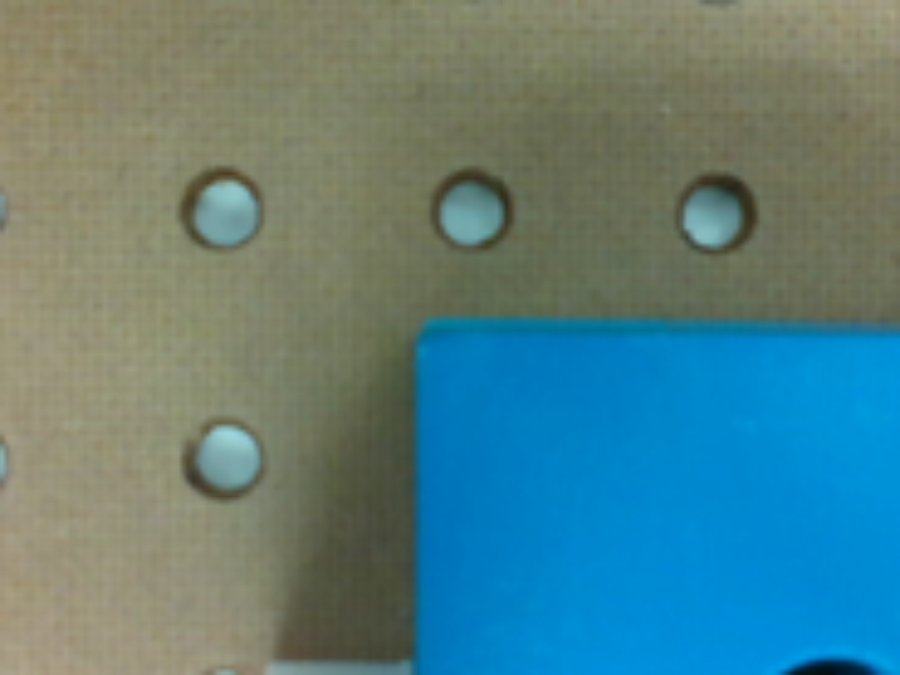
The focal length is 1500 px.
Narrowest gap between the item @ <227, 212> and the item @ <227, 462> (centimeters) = 1.7 cm
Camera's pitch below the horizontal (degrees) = 86°
